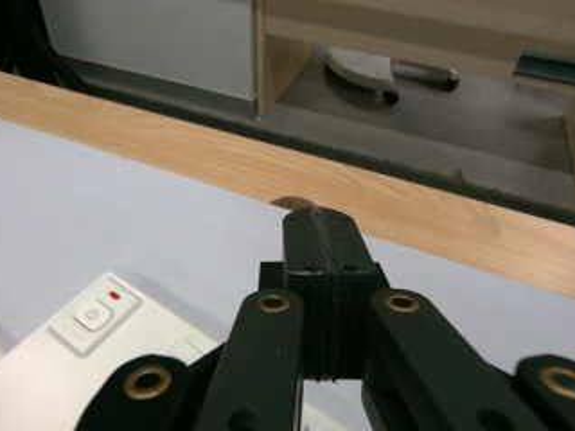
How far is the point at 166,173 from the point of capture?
313mm

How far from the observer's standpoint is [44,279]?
0.236 meters

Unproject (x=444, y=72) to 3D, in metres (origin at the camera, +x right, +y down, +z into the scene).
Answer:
(0.710, -0.646, 1.771)

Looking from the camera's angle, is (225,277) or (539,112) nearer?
(225,277)

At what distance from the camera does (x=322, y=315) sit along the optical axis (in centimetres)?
8.1

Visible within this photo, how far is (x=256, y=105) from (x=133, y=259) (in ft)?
4.344

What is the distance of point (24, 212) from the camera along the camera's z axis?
0.900 ft

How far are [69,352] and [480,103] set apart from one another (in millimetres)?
1954

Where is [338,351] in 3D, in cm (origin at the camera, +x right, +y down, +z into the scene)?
(1.1, 2.9, 8.2)

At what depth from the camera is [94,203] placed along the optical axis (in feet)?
0.934

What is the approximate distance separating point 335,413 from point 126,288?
0.125 metres

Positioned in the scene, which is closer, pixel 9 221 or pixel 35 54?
pixel 9 221

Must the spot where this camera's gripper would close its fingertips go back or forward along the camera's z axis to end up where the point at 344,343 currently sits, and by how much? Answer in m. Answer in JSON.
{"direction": "back", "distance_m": 0.031}

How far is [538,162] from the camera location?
1470 mm

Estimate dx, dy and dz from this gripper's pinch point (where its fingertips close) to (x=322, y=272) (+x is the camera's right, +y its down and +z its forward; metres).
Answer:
(0.000, 0.003, -0.030)

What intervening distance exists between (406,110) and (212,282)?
1.626 m

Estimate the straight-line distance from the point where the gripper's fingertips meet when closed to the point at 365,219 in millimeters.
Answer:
213

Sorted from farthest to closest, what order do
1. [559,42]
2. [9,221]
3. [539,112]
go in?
[539,112] > [559,42] > [9,221]

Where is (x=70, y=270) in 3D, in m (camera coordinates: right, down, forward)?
(-0.137, 0.035, 0.242)

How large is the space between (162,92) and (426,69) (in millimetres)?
1208

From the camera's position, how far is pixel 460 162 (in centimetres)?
144.3

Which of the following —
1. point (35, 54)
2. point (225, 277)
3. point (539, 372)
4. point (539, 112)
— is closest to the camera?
point (539, 372)

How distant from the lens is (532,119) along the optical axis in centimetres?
169.5

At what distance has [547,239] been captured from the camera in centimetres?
31.1

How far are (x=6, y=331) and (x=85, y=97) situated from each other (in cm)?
30.3

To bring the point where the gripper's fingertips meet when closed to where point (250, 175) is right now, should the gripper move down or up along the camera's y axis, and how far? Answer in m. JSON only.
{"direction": "up", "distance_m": 0.045}

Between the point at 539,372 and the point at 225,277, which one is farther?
the point at 225,277
